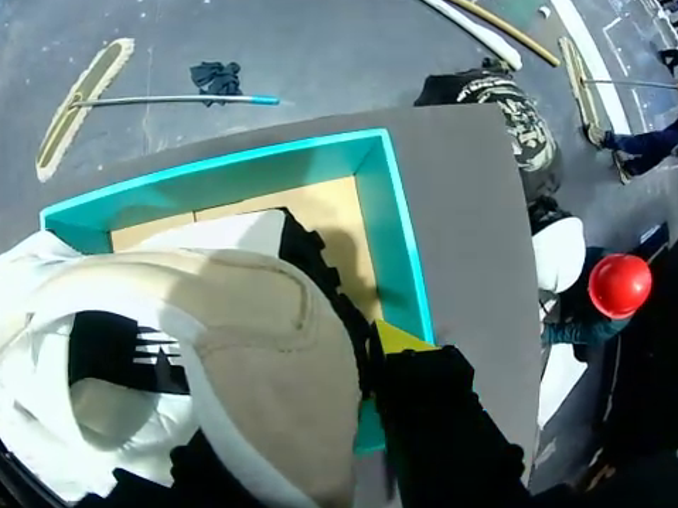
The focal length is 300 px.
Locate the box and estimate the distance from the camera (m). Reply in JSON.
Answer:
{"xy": [399, 228], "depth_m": 0.253}

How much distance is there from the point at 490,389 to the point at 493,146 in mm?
406

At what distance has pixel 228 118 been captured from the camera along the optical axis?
1073mm

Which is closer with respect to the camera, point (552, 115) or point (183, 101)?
point (183, 101)

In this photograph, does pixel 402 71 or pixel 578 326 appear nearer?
pixel 578 326

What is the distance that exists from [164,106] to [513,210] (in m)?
1.32

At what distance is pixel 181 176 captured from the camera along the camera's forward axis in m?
0.22

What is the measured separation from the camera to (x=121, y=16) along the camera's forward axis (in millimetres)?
930

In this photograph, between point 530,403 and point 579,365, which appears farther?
point 579,365

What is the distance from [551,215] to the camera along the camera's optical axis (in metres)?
0.65

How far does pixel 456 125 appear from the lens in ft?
1.32

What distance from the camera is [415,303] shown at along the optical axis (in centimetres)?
25.7

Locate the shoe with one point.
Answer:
(213,354)

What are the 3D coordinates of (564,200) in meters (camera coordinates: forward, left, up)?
(1.355, -1.300, 0.264)

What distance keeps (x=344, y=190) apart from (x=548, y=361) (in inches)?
66.69

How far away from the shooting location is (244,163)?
0.23 metres

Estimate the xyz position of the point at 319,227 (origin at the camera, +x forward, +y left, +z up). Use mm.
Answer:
(368, 24, 33)

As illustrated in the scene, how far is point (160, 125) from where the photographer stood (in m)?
1.03

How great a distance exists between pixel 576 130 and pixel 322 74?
1663mm
